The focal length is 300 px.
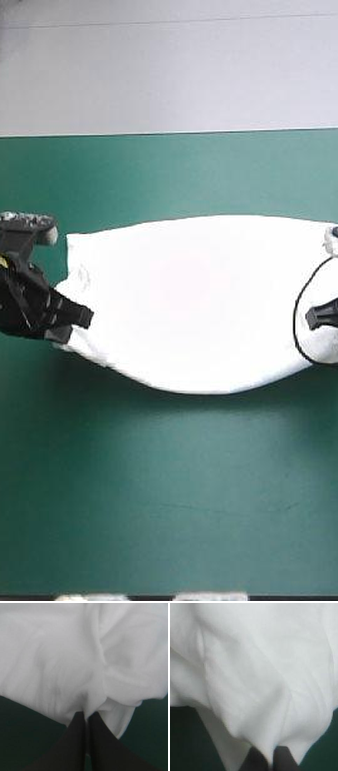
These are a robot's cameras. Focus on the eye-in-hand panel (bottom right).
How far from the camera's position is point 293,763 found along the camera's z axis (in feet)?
0.328

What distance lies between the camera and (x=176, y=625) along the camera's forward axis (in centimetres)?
18.1

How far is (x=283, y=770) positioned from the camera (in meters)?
0.095

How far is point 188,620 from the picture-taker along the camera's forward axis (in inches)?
7.05

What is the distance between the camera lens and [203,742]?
249 mm

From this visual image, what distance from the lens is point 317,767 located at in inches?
11.06

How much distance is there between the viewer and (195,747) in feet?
0.816

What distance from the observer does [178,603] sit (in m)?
0.182

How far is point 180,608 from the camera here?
0.595 feet
